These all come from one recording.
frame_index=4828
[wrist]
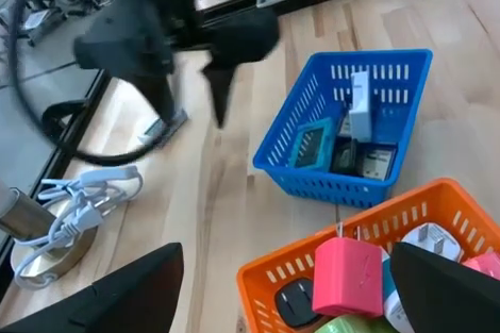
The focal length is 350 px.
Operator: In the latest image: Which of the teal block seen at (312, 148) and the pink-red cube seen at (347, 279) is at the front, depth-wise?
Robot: pink-red cube
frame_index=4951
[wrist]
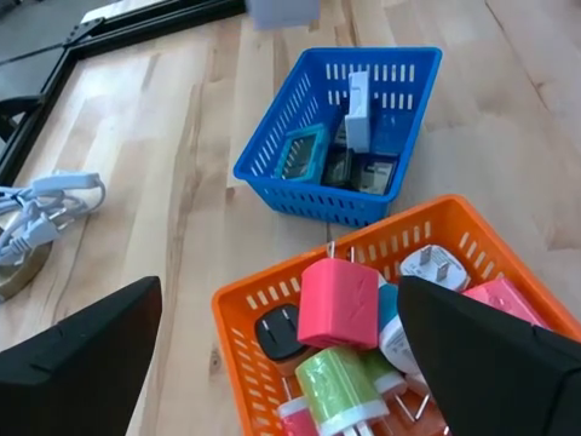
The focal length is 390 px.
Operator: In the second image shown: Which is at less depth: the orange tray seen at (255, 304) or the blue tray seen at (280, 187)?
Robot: orange tray
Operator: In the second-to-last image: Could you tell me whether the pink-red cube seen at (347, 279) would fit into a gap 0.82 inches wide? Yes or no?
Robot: No.
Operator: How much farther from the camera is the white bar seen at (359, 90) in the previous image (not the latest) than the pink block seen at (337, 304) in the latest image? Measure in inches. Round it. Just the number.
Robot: 5
